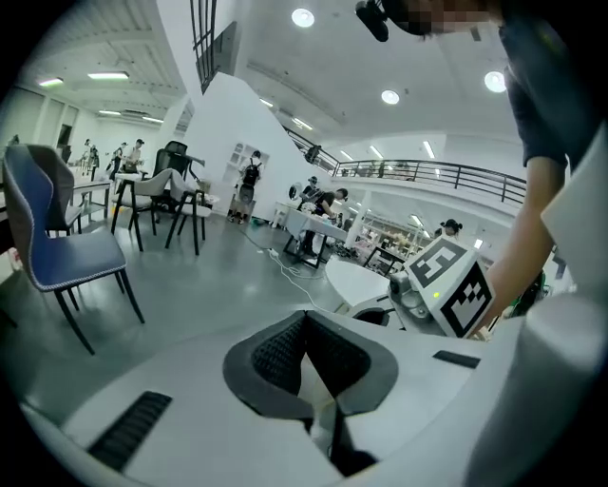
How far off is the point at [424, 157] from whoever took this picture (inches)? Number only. 209.7
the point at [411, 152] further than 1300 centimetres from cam No
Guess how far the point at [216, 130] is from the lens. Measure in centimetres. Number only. 286.4
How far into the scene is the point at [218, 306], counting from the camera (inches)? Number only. 36.1
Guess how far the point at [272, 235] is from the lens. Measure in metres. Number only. 3.441
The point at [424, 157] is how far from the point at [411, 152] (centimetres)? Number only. 67.4
